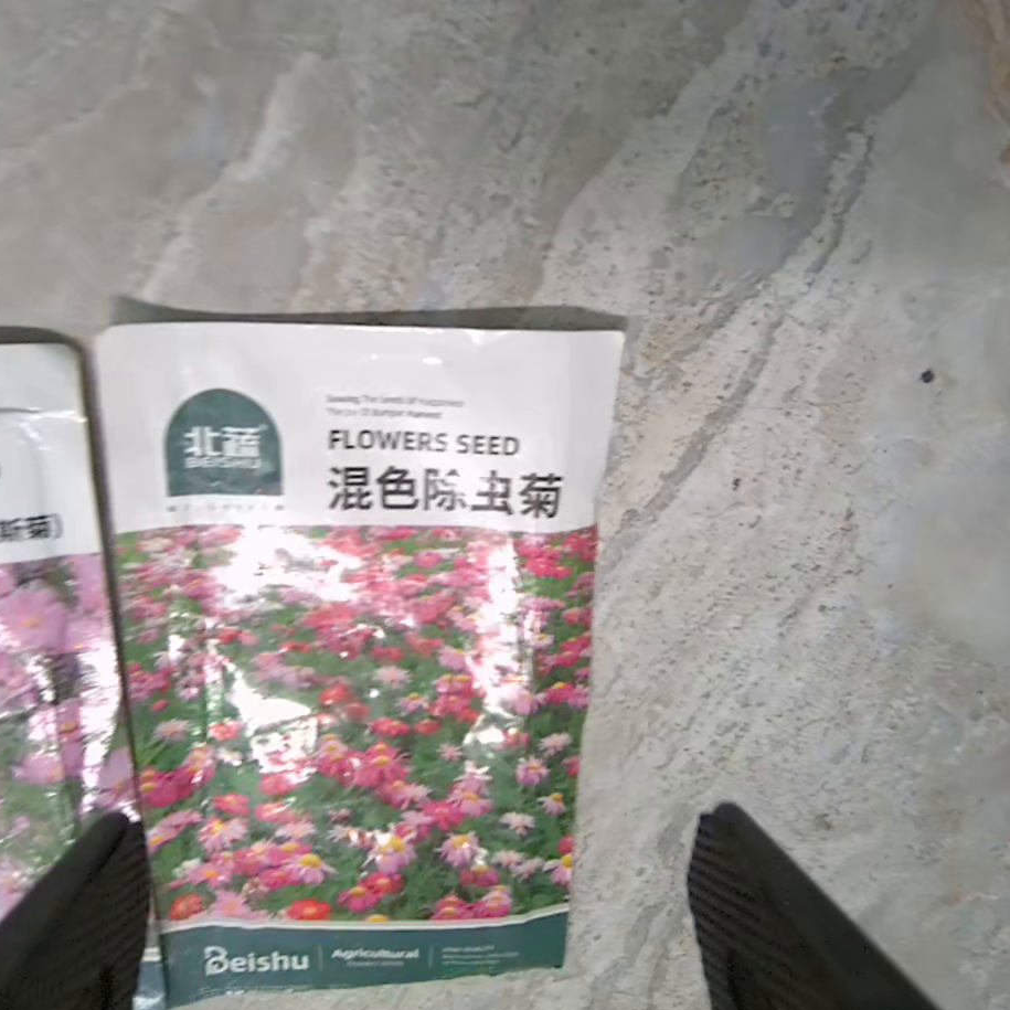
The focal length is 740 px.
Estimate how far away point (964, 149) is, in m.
0.162
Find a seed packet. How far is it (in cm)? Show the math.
Location: (357, 480)
Opposite edges: (124, 666), (589, 633)
Size in pixels = √((589 − 124)² + (666 − 633)²) = 466 px
True size ≈ 11.4 cm
Distance from the camera = focal length × true size ÷ size in pixels = 740 × 11.4 ÷ 466 = 18.1 cm
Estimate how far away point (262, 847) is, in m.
0.196
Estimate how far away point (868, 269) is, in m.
0.168
